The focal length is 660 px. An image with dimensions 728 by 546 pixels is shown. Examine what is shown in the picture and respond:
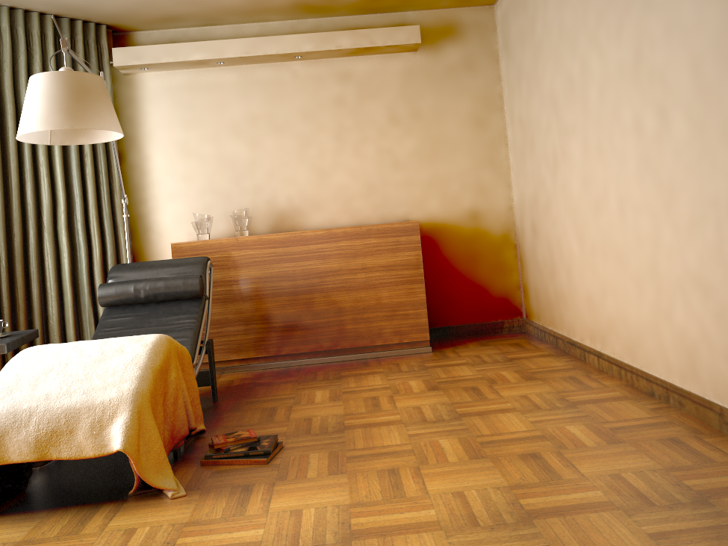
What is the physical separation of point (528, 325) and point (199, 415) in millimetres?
2697

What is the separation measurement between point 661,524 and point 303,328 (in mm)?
2900

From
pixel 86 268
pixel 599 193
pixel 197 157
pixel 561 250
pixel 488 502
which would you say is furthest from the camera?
pixel 197 157

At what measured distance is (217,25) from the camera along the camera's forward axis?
15.5ft

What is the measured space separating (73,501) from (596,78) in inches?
116

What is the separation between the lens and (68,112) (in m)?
2.77

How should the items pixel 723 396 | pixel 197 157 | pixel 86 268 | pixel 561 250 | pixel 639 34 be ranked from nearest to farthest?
pixel 723 396
pixel 639 34
pixel 561 250
pixel 86 268
pixel 197 157

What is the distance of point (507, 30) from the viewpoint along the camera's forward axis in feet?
15.1

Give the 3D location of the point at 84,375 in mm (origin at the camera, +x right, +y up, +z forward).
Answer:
(-1043, -379, 2510)

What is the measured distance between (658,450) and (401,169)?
2.95 m

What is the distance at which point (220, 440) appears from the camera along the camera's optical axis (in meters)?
2.74

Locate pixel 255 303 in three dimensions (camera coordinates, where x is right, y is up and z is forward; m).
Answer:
(-0.72, -0.20, 4.45)

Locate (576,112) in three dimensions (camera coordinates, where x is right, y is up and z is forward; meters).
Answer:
(1.16, 0.88, 3.54)

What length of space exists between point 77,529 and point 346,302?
8.20ft

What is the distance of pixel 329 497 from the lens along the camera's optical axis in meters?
2.27

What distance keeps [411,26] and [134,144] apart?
2193mm

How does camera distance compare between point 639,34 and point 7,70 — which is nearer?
point 639,34

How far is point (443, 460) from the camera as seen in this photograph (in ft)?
8.21

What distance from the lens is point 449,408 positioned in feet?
10.4

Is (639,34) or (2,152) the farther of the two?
(2,152)

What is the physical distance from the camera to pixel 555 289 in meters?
4.23

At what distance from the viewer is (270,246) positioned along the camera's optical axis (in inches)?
175
